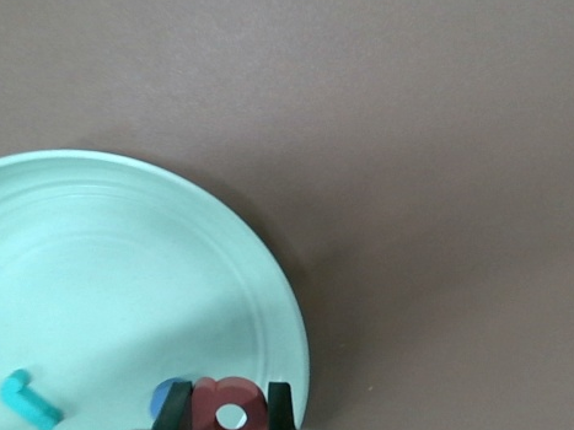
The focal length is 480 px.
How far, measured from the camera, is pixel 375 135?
221mm

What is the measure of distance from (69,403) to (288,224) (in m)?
0.137

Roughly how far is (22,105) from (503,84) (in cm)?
21.5

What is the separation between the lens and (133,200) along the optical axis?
0.203m

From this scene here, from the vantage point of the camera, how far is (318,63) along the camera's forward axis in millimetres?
213

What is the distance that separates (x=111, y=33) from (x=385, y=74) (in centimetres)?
12.1

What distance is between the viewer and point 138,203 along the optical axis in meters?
0.204

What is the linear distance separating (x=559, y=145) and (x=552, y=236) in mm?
44

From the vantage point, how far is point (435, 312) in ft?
0.784

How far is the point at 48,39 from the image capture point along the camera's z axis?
0.653 ft

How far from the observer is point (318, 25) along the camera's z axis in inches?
8.29

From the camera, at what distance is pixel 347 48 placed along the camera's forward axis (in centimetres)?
21.4

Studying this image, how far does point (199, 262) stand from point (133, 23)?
107 mm

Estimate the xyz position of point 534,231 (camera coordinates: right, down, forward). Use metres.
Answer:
(0.120, 0.008, 0.238)

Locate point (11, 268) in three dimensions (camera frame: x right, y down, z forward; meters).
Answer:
(-0.125, 0.024, 0.208)

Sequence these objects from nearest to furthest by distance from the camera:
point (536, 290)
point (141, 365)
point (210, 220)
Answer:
point (210, 220) < point (141, 365) < point (536, 290)

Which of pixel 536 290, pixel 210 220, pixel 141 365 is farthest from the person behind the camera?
pixel 536 290

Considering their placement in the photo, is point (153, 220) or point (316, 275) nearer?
point (153, 220)

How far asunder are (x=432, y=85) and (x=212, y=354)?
161 mm

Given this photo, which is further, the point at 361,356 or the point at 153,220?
the point at 361,356

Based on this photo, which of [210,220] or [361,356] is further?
[361,356]

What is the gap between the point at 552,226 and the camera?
0.238m

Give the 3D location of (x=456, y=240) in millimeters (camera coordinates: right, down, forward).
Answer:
(81, 12, 234)
